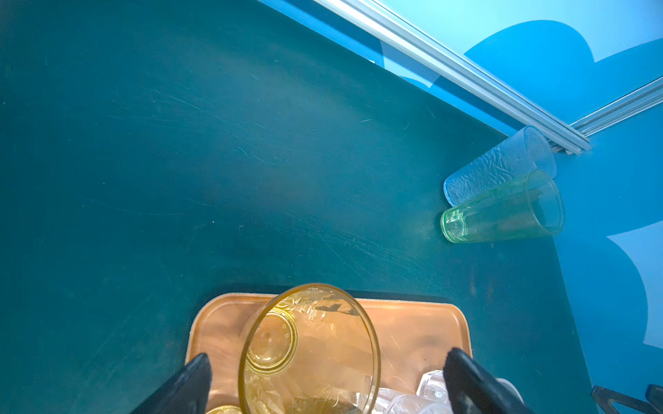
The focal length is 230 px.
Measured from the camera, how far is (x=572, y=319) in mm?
531

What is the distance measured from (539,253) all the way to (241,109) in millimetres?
678

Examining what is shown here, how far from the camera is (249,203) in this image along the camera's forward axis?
274 mm

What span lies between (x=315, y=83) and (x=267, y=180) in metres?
0.184

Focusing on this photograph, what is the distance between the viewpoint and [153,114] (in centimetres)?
25.2

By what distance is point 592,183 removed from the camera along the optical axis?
1.867 ft

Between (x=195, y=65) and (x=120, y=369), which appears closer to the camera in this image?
(x=120, y=369)

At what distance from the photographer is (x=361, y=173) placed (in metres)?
0.361

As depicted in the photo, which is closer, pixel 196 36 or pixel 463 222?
pixel 196 36

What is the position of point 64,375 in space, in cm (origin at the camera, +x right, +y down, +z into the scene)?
(-20.5, 10.5, 17.9)

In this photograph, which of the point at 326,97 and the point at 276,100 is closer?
the point at 276,100

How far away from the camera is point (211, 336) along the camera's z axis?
22.2cm

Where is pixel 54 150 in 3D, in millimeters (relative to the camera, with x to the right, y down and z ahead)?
(-246, -67, 209)

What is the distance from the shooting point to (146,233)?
22.4 centimetres

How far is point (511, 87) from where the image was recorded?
0.476 m

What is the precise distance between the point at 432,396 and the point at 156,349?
1.069 ft

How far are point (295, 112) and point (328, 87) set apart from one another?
0.084 meters

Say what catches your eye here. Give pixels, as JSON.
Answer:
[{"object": "greyish-clear glass", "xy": [498, 166]}, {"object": "green glass", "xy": [502, 211]}]
